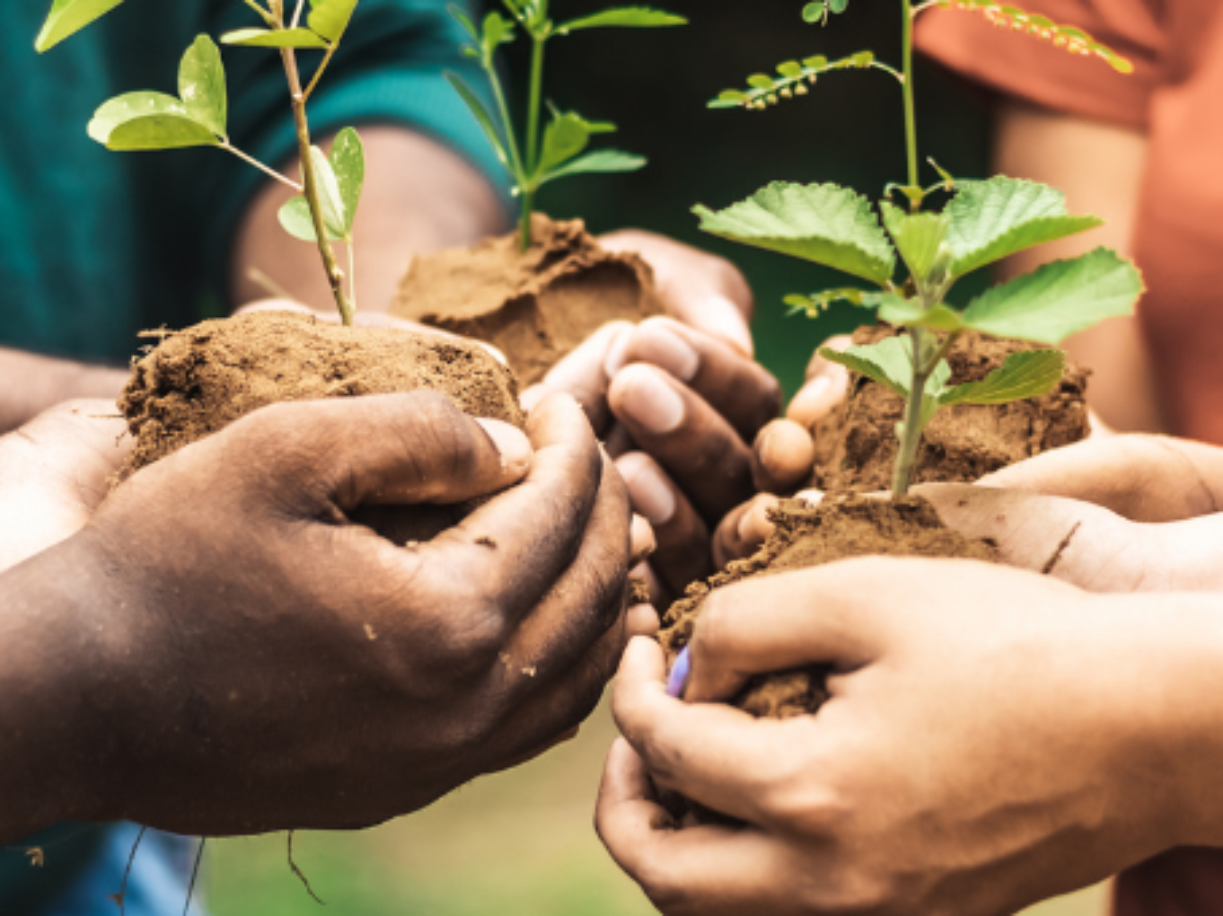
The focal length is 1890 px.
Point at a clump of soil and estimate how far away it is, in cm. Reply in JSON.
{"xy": [292, 373], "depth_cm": 49.1}
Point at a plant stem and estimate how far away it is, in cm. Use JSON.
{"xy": [313, 189], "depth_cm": 51.7}
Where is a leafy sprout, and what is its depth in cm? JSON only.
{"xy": [971, 211], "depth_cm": 46.9}
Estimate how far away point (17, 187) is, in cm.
73.3
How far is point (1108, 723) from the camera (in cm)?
43.1
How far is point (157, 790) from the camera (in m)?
0.45
